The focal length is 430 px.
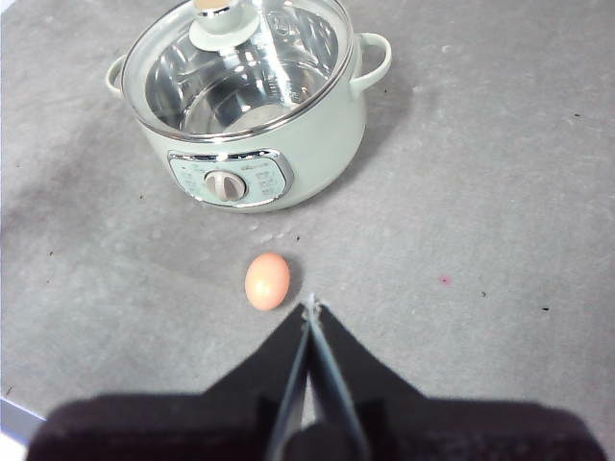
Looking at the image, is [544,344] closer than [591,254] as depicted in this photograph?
Yes

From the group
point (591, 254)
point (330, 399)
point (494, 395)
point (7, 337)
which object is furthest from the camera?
point (7, 337)

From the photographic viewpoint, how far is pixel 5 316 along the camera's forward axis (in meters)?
0.481

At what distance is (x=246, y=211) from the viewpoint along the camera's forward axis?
1.564ft

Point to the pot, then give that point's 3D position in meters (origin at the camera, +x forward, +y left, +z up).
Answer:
(317, 143), at (0.417, -0.002, 0.083)

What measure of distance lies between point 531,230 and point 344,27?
272mm

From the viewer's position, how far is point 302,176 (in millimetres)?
435

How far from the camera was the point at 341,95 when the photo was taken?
407 millimetres

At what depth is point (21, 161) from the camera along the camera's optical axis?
60.8 cm

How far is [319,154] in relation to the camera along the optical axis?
0.427m

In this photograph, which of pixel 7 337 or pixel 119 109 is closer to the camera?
pixel 7 337

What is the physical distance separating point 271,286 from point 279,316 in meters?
0.038

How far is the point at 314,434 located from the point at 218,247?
417 millimetres

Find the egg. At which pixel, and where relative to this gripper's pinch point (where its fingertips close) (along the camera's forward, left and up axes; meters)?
(266, 280), offset (0.279, 0.046, -0.024)

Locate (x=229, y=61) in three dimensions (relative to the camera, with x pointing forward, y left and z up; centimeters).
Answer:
(51.3, 10.2, 19.8)

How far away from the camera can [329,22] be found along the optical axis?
435 millimetres

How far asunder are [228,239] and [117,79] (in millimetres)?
212

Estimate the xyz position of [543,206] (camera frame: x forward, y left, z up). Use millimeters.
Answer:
(443, -232, 24)

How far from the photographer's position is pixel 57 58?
0.729m
